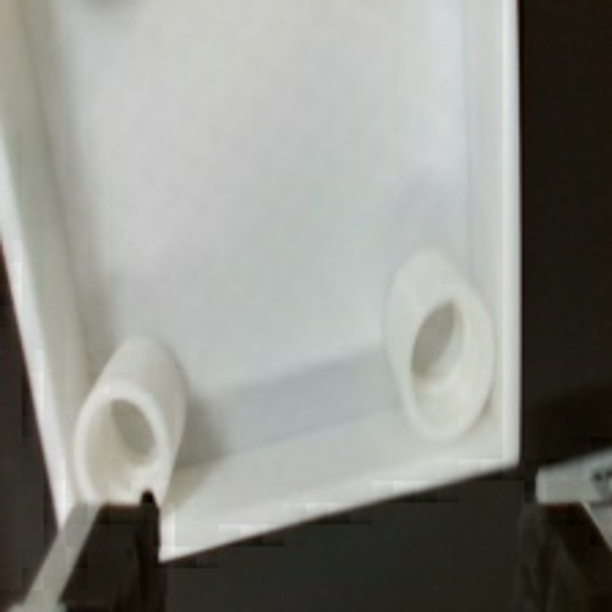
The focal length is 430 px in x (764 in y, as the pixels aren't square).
distance camera to pixel x=509, y=392: 17.1 centimeters.
camera depth of pixel x=25, y=427: 17.7 centimeters.
distance between pixel x=118, y=301 and pixel x=165, y=394: 2.8 centimeters.
